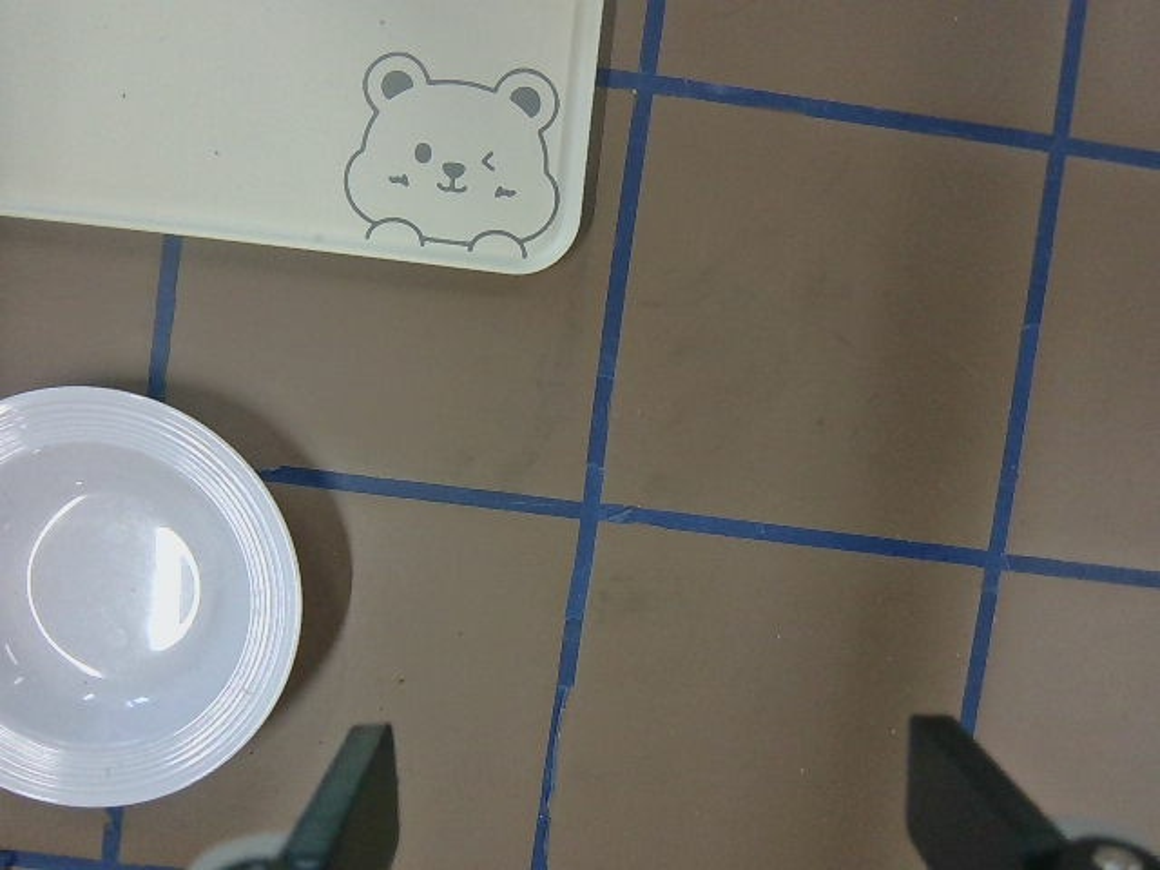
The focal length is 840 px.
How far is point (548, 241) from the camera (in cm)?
46.4
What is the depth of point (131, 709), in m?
0.465
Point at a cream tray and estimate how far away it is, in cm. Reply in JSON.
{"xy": [274, 109], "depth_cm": 45.5}
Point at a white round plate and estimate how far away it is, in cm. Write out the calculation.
Pixel: (127, 600)
Edges: (151, 401), (151, 800)
Size in pixels = 800 - 401 = 399 px
Physical size ≈ 21.7 cm
Depth = focal length * physical size / size in pixels = 840 * 21.7 / 399 = 45.7 cm
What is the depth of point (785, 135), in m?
0.469
